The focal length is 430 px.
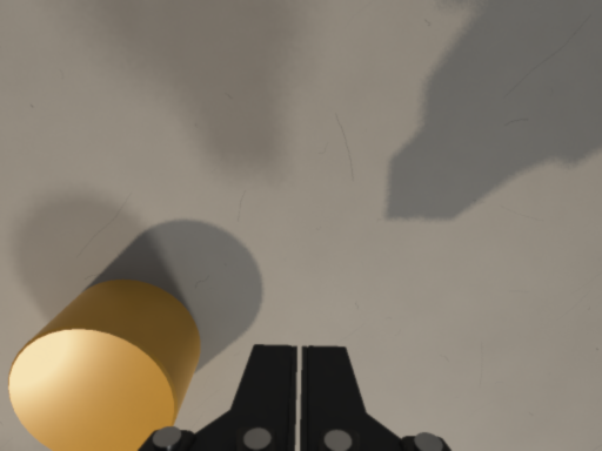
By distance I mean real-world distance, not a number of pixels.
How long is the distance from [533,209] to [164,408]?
0.14 meters

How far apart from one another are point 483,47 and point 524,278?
8.2 cm

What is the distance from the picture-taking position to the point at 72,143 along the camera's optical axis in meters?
0.14

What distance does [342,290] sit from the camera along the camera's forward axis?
15.6 centimetres

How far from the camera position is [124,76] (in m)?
0.13

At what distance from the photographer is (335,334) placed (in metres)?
0.16

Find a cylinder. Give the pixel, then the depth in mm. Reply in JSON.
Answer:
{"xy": [106, 369], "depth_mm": 128}

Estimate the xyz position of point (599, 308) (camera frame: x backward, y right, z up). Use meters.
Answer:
(-0.157, 0.110, -0.031)

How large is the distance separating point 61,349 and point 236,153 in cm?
8.0

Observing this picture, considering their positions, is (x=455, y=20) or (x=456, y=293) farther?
(x=456, y=293)

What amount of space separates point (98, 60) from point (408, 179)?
106mm

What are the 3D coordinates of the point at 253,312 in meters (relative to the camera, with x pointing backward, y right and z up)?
(-0.159, -0.018, -0.033)

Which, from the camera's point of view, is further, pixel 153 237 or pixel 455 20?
pixel 153 237

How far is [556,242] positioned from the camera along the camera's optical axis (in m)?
0.15

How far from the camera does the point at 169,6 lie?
0.13 metres

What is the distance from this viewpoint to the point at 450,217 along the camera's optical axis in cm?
14.7

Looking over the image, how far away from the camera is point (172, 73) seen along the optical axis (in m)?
0.13

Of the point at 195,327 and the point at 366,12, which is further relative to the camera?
the point at 195,327
